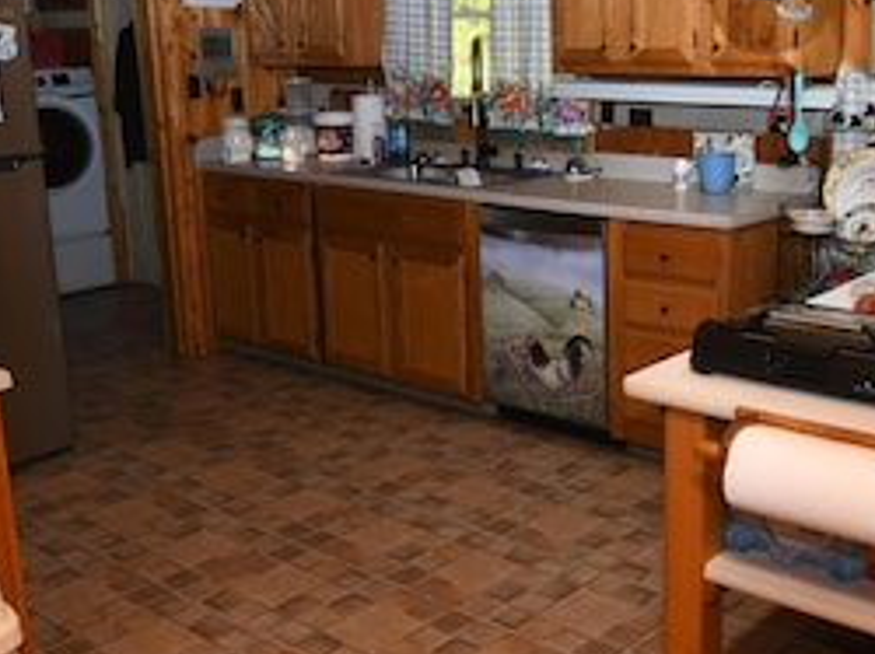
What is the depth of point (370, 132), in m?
5.172
